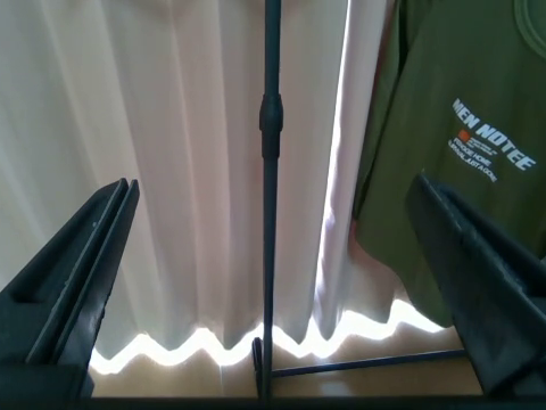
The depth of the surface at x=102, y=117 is 593mm.
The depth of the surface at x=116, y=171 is 658mm.
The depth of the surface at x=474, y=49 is 489mm.
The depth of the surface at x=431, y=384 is 1070mm.
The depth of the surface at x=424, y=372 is 1089mm.
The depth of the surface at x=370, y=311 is 1056mm.
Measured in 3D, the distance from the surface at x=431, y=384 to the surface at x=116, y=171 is 1009mm.
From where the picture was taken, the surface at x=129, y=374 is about 1048mm away.
